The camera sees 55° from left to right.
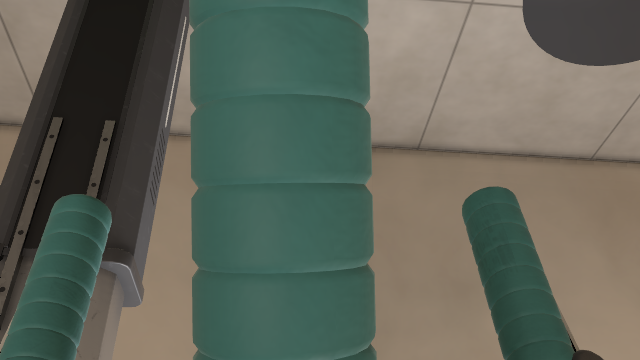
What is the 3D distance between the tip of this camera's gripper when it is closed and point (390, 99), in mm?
1582

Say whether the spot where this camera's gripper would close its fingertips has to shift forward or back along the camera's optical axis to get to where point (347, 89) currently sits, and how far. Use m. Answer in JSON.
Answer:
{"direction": "back", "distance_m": 0.089}

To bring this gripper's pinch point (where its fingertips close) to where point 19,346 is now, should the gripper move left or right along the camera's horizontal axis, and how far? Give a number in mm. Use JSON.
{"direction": "left", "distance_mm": 51}

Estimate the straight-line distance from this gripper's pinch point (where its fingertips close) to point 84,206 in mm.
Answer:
53

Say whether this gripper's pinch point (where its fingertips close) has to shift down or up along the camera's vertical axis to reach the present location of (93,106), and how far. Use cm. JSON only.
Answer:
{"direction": "up", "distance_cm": 7.0}

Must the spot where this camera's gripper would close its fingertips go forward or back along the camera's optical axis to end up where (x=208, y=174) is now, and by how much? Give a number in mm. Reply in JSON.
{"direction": "back", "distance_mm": 90}

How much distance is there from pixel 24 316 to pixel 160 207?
1.584 meters

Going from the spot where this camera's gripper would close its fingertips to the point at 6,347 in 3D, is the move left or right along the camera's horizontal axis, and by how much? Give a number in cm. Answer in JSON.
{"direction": "left", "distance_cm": 5.4}

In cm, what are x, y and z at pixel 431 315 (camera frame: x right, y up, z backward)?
(28.4, -34.5, -155.6)

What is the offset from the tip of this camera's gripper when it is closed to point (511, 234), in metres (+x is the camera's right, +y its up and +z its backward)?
(0.051, -0.027, -0.007)

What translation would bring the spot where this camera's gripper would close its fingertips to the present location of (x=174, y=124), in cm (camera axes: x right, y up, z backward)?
(-41.5, 14.7, -164.2)

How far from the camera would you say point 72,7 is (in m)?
0.793

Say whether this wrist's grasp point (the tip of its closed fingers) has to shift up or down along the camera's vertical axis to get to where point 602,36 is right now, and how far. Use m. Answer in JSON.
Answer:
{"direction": "up", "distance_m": 0.179}

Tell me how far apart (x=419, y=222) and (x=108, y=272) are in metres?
1.214

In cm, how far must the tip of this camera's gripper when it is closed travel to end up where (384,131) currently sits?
168.5

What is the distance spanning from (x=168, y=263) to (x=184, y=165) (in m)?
0.312

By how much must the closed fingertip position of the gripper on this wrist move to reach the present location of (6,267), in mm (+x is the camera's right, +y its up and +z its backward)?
(-286, -96, -441)

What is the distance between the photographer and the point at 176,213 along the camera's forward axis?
1.655m

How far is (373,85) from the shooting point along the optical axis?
164.2cm

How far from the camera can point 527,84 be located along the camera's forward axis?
64.52 inches
